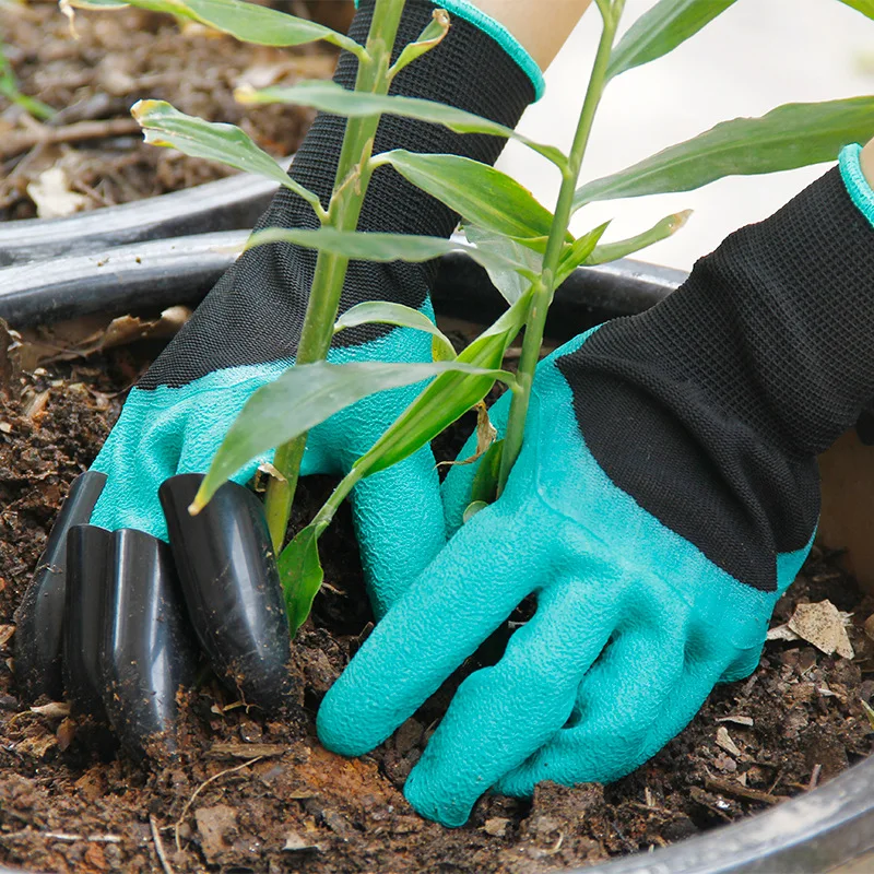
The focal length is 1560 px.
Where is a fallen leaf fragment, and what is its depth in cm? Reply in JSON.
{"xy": [823, 627], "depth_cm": 55.9}
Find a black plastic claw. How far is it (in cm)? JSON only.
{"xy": [233, 588], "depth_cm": 47.1}
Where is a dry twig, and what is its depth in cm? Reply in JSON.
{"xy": [742, 791], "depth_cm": 49.4}
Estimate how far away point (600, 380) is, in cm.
52.9
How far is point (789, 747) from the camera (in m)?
0.514
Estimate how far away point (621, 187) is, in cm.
47.5
